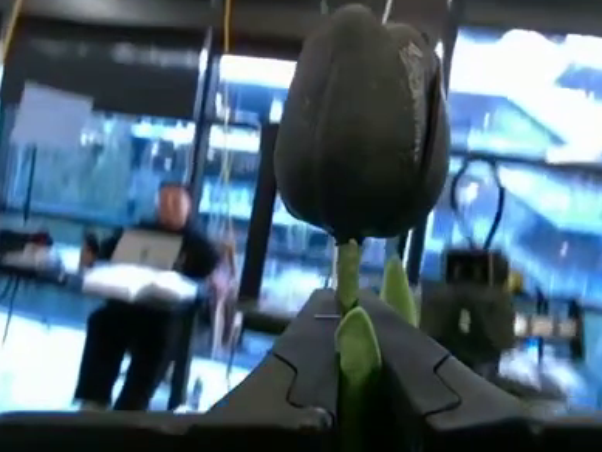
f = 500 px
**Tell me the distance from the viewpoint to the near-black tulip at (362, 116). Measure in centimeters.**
Its depth is about 8.9 cm.

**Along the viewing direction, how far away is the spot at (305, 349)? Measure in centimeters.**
About 7.3 cm from the camera.

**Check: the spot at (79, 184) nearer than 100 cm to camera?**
Nope

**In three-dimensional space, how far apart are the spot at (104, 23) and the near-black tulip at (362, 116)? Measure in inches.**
That's roughly 148.0 in.

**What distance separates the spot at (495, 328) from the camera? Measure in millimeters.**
About 389 mm from the camera.

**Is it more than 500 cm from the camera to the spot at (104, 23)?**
Nope

